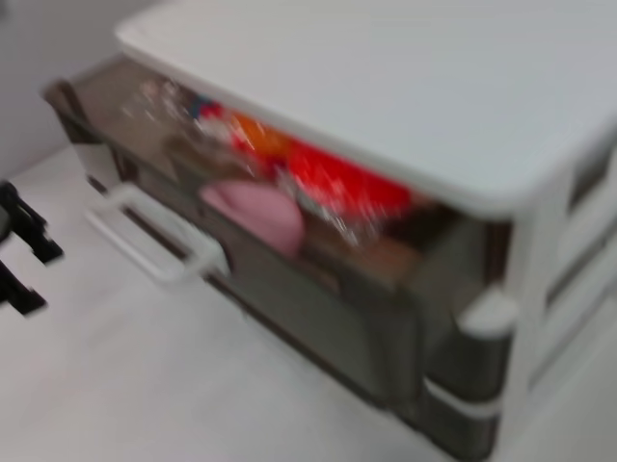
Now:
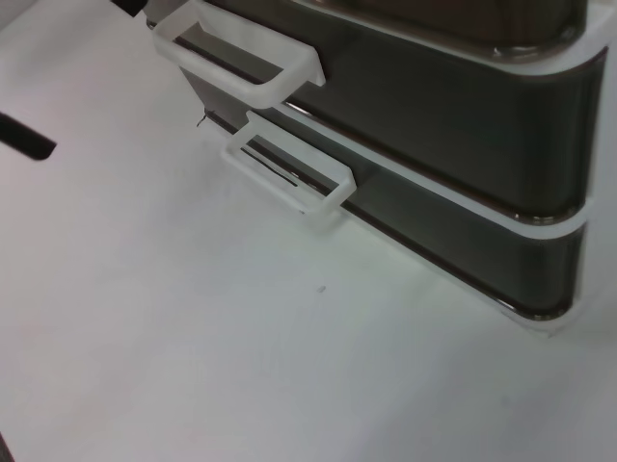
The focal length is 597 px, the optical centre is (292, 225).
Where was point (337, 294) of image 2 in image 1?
[317, 444]
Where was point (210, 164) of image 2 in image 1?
[214, 323]
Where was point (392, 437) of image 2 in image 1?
out of view
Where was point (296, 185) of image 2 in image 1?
[287, 351]
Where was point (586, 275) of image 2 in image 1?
[499, 447]
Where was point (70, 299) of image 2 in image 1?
[88, 431]
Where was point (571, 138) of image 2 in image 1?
[495, 368]
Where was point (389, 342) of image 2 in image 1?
out of view
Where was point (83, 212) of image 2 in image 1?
[101, 353]
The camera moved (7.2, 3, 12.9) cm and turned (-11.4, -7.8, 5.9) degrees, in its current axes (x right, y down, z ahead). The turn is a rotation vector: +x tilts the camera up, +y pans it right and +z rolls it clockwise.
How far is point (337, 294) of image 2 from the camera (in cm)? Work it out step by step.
Same point in image 1: (317, 444)
Lens distortion: small
Corrected for the turn = (317, 444) rotated by (11.4, 7.8, -5.9) degrees = (412, 312)
Disparity in x = 412 - 337 = 75 px
Pixels from centre = 412 - 292 = 120 px
Depth = (focal length × move right - pixels from centre × move ahead) / disparity = (597 × 7.2 - 120 × 12.9) / 75 = (4298.4 - 1548) / 75 = 2750.4 / 75 = 36.7 cm
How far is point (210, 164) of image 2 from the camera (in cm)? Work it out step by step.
Same point in image 1: (214, 323)
Lens distortion: small
Corrected for the turn = (214, 323) rotated by (11.4, 7.8, -5.9) degrees = (301, 206)
Disparity in x = 301 - 210 = 91 px
Pixels from centre = 301 - 292 = 9 px
Depth = (focal length × move right - pixels from centre × move ahead) / disparity = (597 × 7.2 - 9 × 12.9) / 91 = (4298.4 - 116.1) / 91 = 4182.3 / 91 = 46.0 cm
